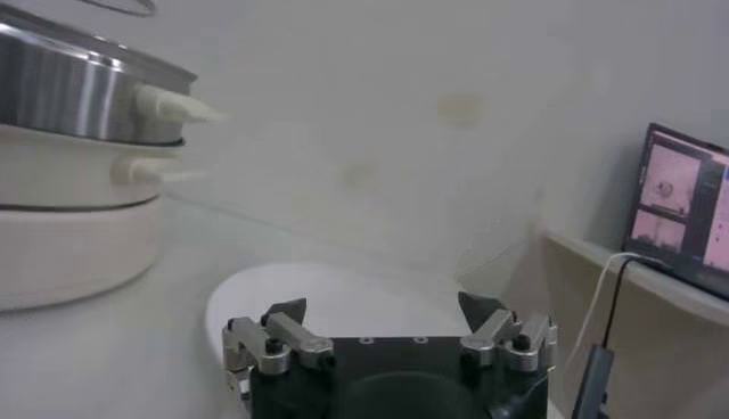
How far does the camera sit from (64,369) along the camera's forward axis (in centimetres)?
26.1

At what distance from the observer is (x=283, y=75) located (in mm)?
689

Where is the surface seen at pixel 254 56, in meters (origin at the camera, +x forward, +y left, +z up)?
(0.679, 0.205, 0.291)

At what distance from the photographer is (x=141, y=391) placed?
10.34 inches

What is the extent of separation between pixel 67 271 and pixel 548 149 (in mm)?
782

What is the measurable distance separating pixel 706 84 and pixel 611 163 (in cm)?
24.7

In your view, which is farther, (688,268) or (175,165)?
(688,268)

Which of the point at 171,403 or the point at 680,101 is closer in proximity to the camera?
the point at 171,403

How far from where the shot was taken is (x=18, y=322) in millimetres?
289

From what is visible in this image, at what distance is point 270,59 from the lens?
682mm

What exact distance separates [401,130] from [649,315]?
675 millimetres

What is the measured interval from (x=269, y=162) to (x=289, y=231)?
0.138 metres

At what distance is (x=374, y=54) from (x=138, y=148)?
49.4cm

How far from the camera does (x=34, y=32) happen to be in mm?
242

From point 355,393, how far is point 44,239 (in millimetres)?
292

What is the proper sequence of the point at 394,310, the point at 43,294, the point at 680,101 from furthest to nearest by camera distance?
1. the point at 680,101
2. the point at 394,310
3. the point at 43,294

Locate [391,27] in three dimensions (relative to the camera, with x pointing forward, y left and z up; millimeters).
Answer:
(688, -44, 347)

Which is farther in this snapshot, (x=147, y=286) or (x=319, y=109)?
(x=319, y=109)

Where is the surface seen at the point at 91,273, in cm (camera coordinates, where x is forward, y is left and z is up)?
(32.5, 24.1, -5.0)

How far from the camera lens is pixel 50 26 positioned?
24.9cm

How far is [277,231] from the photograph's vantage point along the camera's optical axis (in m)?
0.699

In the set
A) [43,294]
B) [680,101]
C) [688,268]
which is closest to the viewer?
[43,294]

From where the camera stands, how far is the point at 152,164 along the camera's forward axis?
32.5cm
